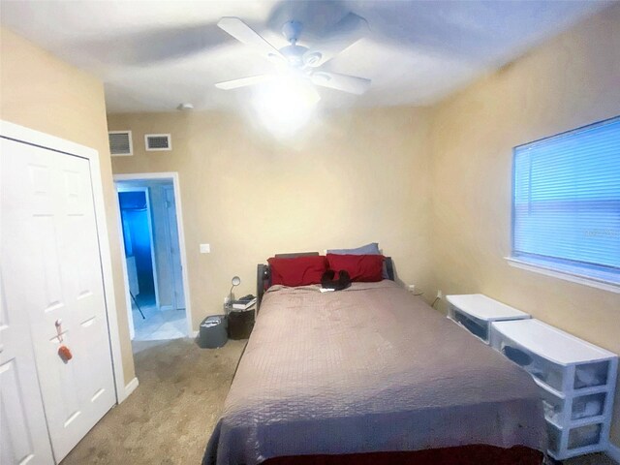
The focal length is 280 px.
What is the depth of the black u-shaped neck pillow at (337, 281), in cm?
286.3
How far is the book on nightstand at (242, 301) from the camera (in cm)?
317.4
